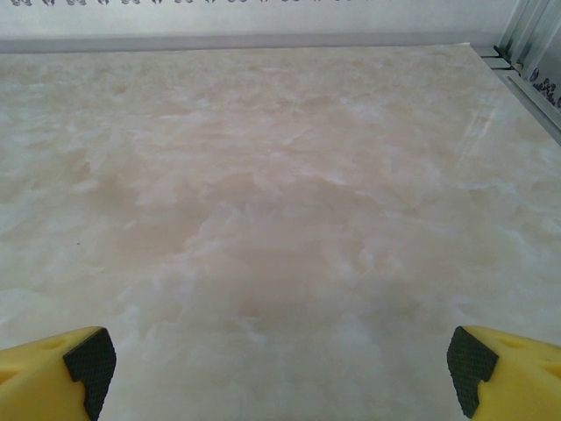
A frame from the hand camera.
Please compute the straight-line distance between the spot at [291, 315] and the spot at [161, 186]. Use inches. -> Roughly 5.1in.
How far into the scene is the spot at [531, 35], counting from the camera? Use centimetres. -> It's 39.2cm away.
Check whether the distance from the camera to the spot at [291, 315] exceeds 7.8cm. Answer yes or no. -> Yes.
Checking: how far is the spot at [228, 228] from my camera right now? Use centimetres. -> About 21.4cm.
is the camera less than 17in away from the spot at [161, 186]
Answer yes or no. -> Yes.
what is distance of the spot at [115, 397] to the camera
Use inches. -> Roughly 6.0in from the viewpoint.
